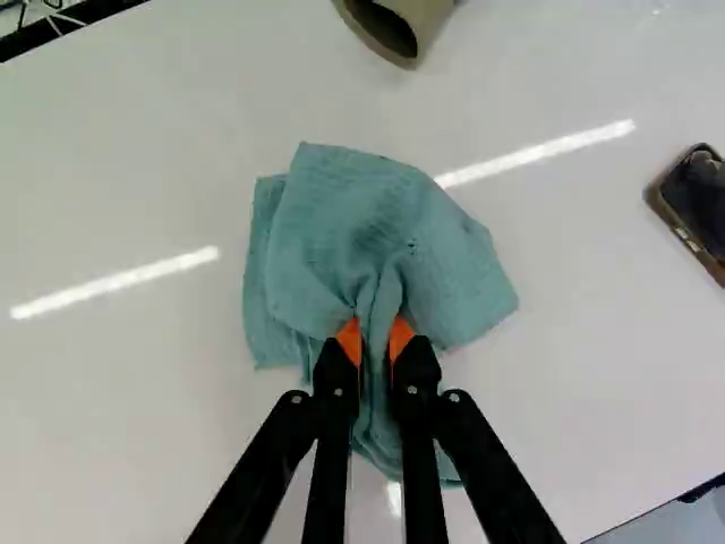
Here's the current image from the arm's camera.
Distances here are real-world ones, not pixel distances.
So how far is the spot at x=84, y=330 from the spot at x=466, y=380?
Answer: About 31.7cm
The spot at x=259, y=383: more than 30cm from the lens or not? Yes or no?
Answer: No
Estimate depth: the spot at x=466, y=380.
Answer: About 21.5cm
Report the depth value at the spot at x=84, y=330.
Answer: About 22.0cm
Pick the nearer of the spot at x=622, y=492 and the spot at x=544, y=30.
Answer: The spot at x=622, y=492
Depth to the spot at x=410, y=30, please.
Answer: About 25.0cm
